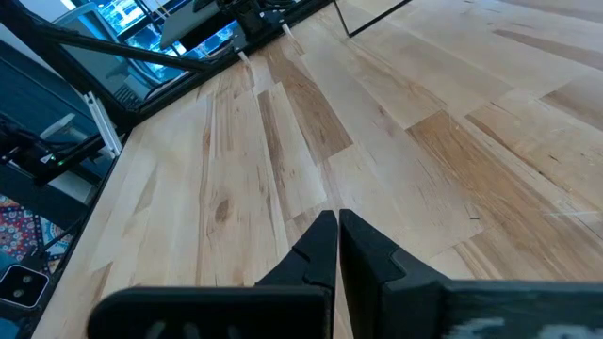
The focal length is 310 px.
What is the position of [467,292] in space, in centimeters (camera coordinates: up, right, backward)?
(-1.4, 1.9, -3.5)

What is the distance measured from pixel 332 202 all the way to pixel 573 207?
0.156 m

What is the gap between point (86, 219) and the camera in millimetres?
476

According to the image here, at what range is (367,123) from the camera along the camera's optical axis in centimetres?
30.7

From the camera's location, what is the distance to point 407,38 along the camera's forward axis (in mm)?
386

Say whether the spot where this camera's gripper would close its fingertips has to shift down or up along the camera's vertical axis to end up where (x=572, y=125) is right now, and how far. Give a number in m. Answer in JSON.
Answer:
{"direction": "up", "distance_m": 0.048}

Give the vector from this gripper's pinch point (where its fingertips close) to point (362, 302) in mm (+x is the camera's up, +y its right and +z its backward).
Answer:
(-14, 3, 36)

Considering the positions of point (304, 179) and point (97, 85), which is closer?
point (304, 179)

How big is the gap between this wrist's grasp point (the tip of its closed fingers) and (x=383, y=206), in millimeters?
131

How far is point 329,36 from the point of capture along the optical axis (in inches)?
20.26

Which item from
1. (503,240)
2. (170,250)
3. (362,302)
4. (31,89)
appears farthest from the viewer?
(31,89)

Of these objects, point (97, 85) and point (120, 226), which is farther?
point (97, 85)

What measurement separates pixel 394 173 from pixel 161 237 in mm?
263

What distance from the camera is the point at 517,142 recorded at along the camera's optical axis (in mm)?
214

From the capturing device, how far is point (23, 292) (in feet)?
1.129

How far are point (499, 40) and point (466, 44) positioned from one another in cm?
3.0

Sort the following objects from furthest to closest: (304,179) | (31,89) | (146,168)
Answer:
(31,89) > (146,168) > (304,179)

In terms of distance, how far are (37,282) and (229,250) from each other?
0.271 m

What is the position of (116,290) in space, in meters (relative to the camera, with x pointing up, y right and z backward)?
(-0.126, -0.199, -0.316)

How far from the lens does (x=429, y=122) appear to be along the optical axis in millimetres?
268

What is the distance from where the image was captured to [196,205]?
35.3 cm

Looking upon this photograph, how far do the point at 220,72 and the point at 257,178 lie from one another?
42.6 cm

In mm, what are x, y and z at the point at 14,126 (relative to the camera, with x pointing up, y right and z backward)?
(98, -670, -693)

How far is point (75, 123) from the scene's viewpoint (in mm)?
1601

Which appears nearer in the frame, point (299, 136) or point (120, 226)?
point (299, 136)

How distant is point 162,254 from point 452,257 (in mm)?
280

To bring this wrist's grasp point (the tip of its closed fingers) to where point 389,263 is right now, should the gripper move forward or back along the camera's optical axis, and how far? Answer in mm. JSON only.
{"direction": "back", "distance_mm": 43}
